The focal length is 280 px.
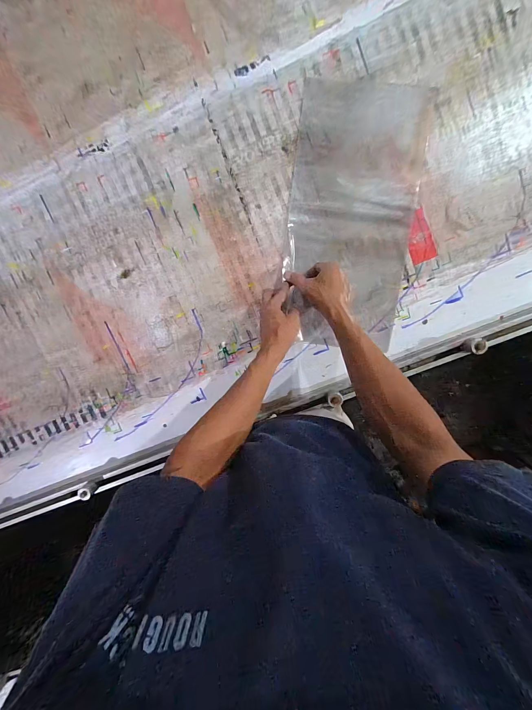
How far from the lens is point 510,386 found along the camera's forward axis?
128.4 cm

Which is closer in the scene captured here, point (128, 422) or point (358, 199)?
point (358, 199)

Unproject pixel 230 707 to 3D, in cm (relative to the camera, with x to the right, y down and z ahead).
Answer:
(-3.0, 29.5, 23.6)

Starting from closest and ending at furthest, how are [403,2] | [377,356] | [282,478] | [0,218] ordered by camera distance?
[282,478]
[377,356]
[403,2]
[0,218]

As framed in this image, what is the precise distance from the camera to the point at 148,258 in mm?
594

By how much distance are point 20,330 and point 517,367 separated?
1845 millimetres

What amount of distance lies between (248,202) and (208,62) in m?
0.256

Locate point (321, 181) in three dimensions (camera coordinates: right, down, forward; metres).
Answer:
(0.110, -0.344, 0.557)

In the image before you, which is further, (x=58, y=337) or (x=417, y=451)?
(x=58, y=337)

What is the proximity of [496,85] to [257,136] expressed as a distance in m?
0.443

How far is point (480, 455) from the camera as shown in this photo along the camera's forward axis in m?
1.291

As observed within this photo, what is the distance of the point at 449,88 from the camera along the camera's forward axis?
1.700 feet

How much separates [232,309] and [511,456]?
1360 millimetres

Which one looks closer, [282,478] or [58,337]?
[282,478]

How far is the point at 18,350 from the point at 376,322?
2.619 ft

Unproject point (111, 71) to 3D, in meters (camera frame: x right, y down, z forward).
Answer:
(-0.295, -0.542, 0.537)

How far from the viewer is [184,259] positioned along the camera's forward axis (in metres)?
0.591

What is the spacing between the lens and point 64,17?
520 millimetres

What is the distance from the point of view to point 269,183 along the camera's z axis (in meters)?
0.560

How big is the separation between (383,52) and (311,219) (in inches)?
12.25

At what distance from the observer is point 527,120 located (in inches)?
20.56

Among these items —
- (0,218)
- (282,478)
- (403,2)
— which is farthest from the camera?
(0,218)

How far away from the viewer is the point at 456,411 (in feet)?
4.481
